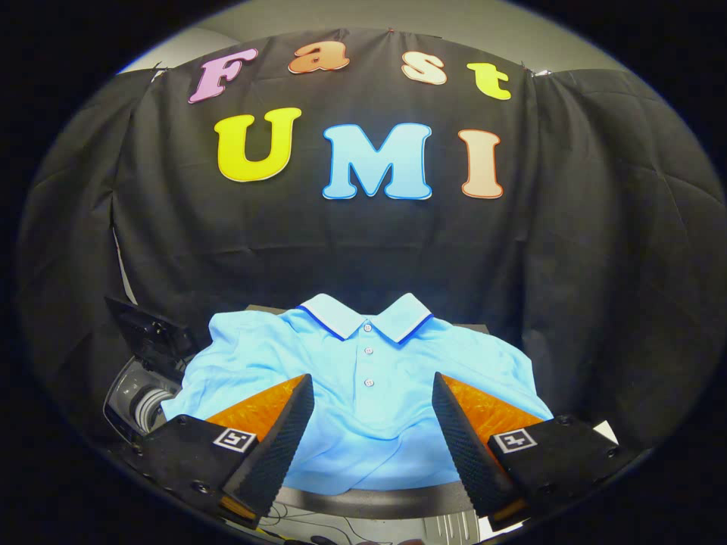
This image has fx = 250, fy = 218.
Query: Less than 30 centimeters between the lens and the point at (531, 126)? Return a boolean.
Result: False
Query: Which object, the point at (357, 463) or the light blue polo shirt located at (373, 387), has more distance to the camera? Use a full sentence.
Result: The light blue polo shirt located at (373, 387) sits farther back.
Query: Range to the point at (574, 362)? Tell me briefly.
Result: 58.2 centimeters, roughly.
